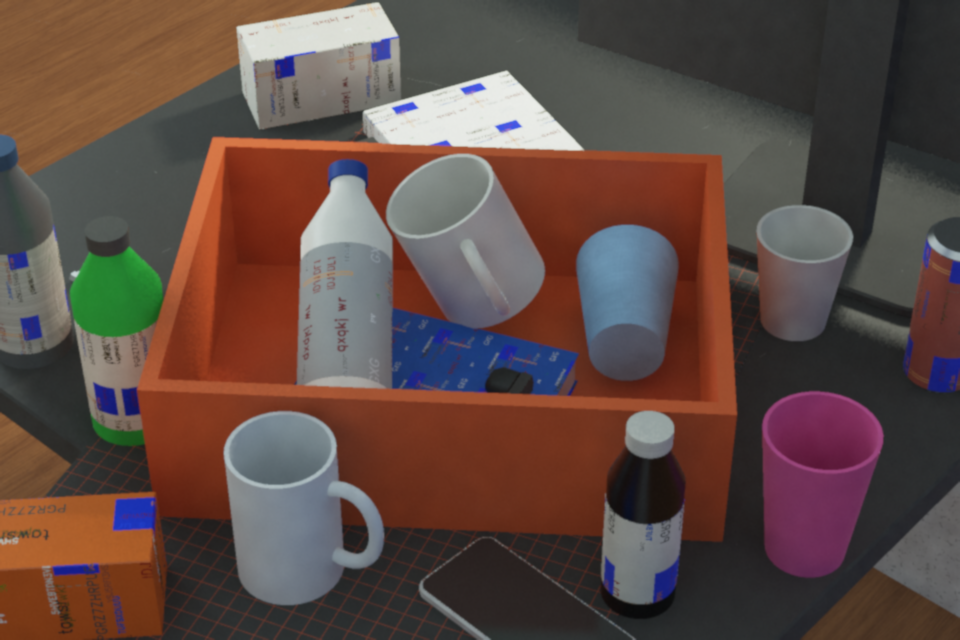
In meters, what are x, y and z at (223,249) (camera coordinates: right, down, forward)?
(-0.203, -0.056, 1.515)

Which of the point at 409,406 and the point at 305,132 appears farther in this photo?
the point at 305,132

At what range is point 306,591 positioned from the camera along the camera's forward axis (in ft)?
4.239

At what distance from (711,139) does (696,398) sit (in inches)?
13.98

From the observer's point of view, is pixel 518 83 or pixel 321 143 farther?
pixel 518 83

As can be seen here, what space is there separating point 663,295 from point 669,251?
2.02 inches

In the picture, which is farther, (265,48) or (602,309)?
(265,48)

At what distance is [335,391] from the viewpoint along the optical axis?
1.283 metres

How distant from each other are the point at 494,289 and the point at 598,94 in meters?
0.441

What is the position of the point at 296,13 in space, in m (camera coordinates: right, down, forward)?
(-0.312, -0.521, 3.264)

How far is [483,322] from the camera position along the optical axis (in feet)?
4.802

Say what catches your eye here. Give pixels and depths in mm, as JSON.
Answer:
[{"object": "bottle", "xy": [643, 520], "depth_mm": 1227}, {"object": "cup", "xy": [627, 299], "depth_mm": 1431}]

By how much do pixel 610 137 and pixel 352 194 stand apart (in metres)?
0.379

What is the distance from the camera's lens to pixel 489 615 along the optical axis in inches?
50.33

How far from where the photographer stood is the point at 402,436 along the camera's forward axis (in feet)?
4.254

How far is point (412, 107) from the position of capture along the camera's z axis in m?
1.725

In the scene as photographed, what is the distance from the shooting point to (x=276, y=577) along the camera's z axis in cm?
128.0

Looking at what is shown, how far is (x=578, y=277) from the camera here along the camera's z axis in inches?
59.01
